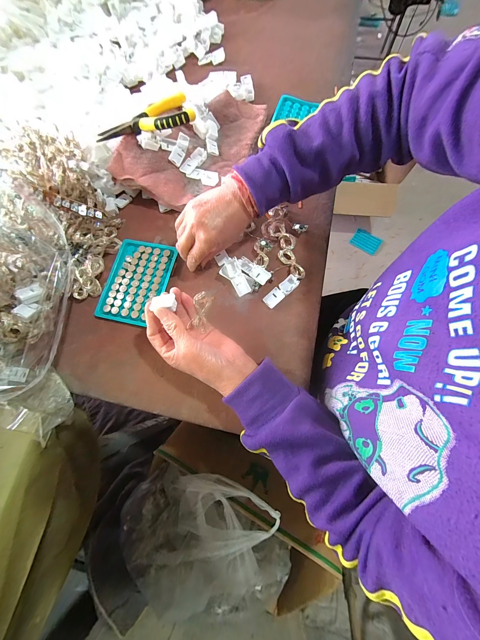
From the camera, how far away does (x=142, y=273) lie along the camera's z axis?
367mm

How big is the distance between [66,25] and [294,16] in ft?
1.62

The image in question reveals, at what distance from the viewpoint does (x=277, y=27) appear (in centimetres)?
52.2

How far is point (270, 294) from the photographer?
1.129ft

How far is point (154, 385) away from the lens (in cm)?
32.9

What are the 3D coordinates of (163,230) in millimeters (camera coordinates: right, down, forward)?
(-127, -148, 396)

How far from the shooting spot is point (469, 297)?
17.3 cm

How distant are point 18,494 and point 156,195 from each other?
433 mm

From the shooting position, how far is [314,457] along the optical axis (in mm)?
238

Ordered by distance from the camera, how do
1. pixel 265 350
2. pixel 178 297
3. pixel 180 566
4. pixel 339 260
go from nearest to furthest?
1. pixel 178 297
2. pixel 265 350
3. pixel 180 566
4. pixel 339 260

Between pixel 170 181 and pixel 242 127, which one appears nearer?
pixel 170 181

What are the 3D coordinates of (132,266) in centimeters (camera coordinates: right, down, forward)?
(-16.6, -8.2, 37.0)

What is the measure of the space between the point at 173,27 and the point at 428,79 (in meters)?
0.56

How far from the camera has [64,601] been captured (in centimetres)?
80.3

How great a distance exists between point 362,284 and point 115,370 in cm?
109.5

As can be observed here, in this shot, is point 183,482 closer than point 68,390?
No

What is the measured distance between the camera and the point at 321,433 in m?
0.25

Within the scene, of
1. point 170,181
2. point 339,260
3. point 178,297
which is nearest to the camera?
point 178,297

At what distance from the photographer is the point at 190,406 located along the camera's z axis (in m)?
0.32

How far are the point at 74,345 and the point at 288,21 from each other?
80.4 cm

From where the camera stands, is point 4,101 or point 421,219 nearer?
point 4,101

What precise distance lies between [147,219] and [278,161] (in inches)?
9.38

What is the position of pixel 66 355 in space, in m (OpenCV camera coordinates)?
(-0.258, 0.052, 0.356)
